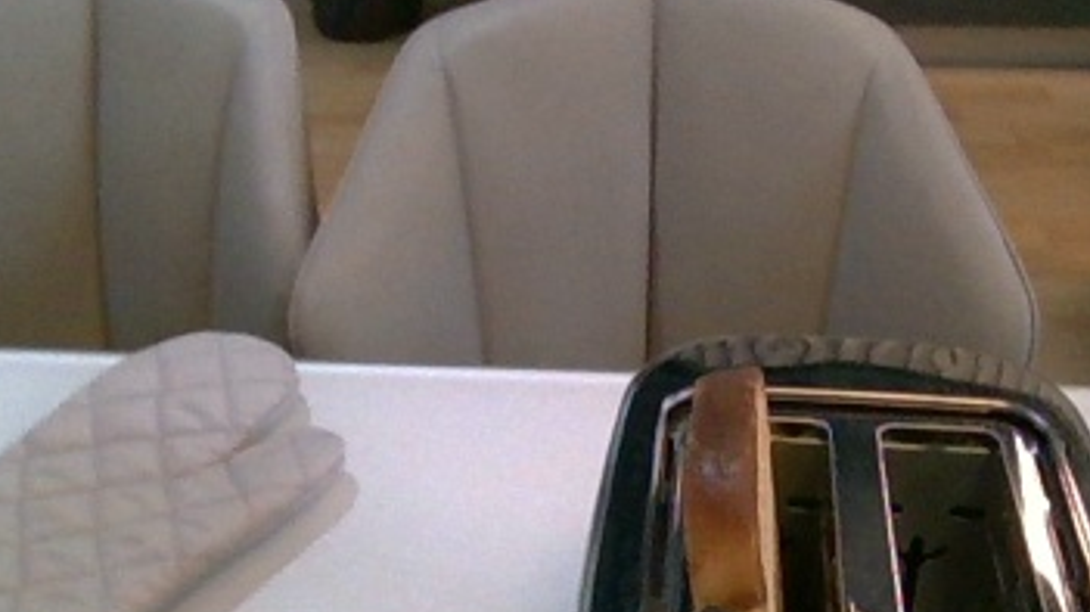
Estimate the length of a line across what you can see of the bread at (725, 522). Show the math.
Physical span ≈ 2.4 cm
Opposite edges: (681, 526), (774, 519)
Span in pixels = √((774 − 681)² + (526 − 519)²) = 93 px
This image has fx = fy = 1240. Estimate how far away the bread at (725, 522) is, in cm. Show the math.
Depth = focal length × physical span ÷ span in pixels = 1240 × 2.4 ÷ 93 = 32.0 cm
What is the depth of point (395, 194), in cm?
84.1
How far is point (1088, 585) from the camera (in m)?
0.336
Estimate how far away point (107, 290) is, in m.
1.015
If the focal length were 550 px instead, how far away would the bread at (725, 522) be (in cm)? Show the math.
Depth = focal length × physical span ÷ span in pixels = 550 × 2.4 ÷ 93 = 14.2 cm
